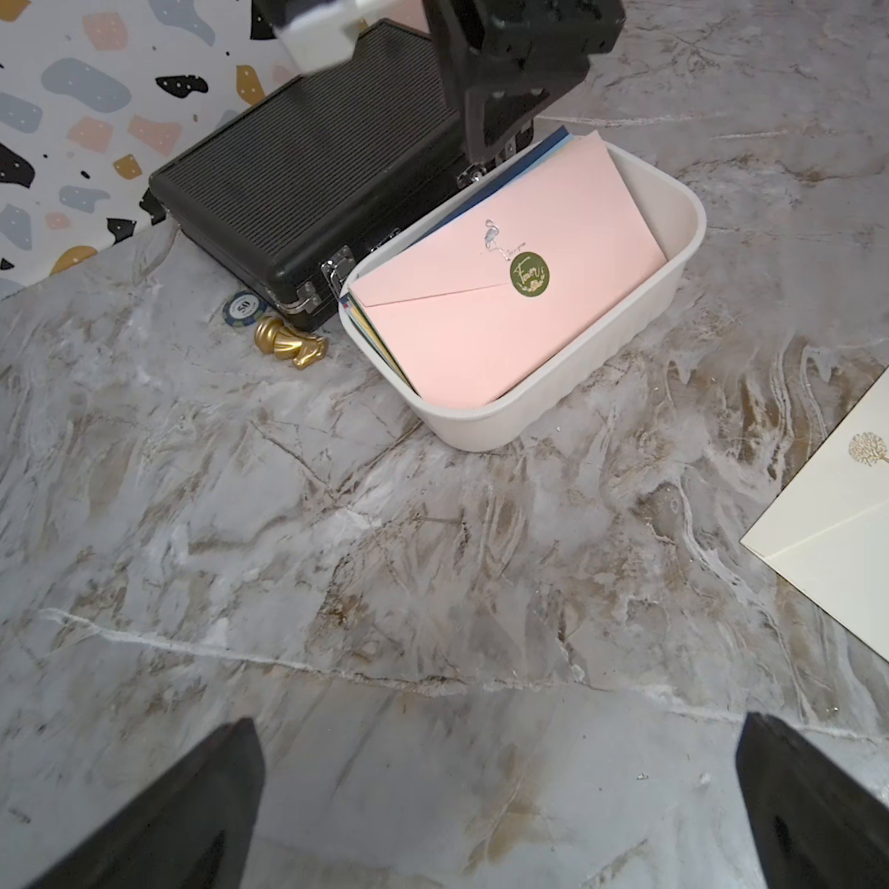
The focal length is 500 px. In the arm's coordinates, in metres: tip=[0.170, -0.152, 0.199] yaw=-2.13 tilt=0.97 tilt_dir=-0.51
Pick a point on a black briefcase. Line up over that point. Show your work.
Black briefcase: at (321, 175)
Where the gripper would land: (526, 750)
Offset right in the picture ~ -0.152 m
Offset up in the picture ~ 0.385 m
Picture right, in the arm's axes = (cos(yaw), sin(yaw)) = (cos(-2.13), sin(-2.13)) = (-0.531, -0.848)
Picture up, in the arm's axes = (-sin(yaw), cos(yaw)) = (0.848, -0.531)
Move = offset right * picture right + offset up * picture up = -0.152 * (-0.531, -0.848) + 0.385 * (0.848, -0.531) = (0.407, -0.076) m
Target = tip + move = (0.170, -0.152) + (0.407, -0.076) = (0.577, -0.228) m
Distance to move = sqrt(0.407**2 + (-0.076)**2) = 0.414 m
Lined up already (within 0.02 m)? 0.414 >= 0.02, so no
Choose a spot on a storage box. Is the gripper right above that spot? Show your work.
Storage box: at (544, 392)
Where the gripper would land: (526, 750)
Offset right in the picture ~ 0.018 m
Offset up in the picture ~ 0.187 m
Picture right, in the arm's axes = (cos(yaw), sin(yaw)) = (cos(-2.13), sin(-2.13)) = (-0.531, -0.848)
Picture up, in the arm's axes = (-sin(yaw), cos(yaw)) = (0.848, -0.531)
Move = offset right * picture right + offset up * picture up = 0.018 * (-0.531, -0.848) + 0.187 * (0.848, -0.531) = (0.149, -0.115) m
Target = tip + move = (0.170, -0.152) + (0.149, -0.115) = (0.319, -0.267) m
Distance to move = sqrt(0.149**2 + (-0.115)**2) = 0.188 m
Lined up (within 0.02 m)? 0.188 >= 0.02, so no
